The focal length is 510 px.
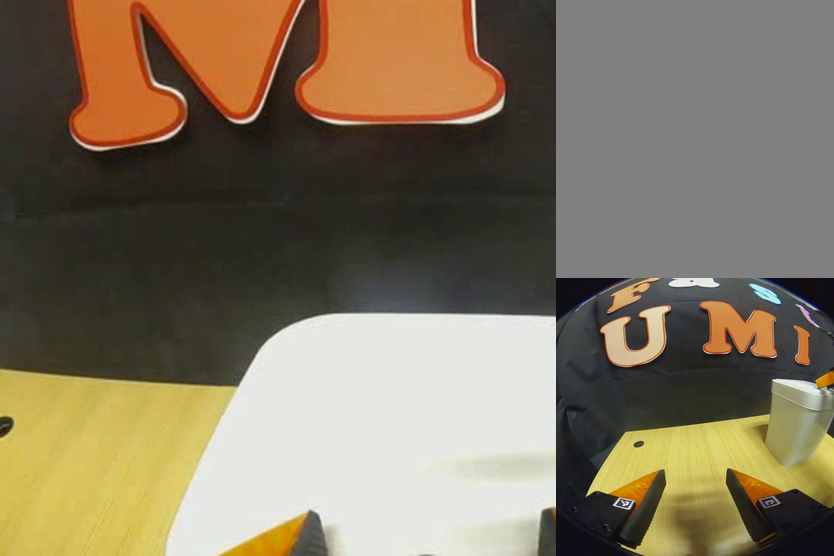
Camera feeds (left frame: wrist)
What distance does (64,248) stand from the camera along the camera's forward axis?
542mm

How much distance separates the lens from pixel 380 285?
0.475 metres

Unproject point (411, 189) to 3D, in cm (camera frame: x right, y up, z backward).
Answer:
(10.5, 8.3, -39.2)

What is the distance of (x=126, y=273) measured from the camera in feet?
1.804

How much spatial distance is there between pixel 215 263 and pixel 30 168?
23.6 centimetres

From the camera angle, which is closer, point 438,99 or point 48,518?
point 438,99

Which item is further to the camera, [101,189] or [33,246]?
[33,246]

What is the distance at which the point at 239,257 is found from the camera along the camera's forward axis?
0.490 metres

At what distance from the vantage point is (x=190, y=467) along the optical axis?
1.893ft

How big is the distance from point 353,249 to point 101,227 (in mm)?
265

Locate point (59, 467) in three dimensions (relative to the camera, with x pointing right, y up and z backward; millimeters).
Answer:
(-325, -279, -608)

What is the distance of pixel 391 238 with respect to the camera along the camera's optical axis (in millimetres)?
433

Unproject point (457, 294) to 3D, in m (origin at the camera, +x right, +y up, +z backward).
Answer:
(0.173, -0.017, -0.461)

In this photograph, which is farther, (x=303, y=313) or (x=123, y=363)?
(x=123, y=363)

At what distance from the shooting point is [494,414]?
213 mm

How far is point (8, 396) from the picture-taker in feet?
2.554

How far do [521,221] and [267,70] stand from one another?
0.826 feet

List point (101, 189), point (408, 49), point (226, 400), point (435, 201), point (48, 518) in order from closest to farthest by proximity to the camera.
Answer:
point (408, 49) < point (435, 201) < point (101, 189) < point (48, 518) < point (226, 400)

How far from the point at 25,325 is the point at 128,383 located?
0.647 feet

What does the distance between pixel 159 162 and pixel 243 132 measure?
0.088 m

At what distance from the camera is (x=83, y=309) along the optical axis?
0.621m

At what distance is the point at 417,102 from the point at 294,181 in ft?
0.419

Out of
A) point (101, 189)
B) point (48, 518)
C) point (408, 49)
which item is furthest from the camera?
point (48, 518)
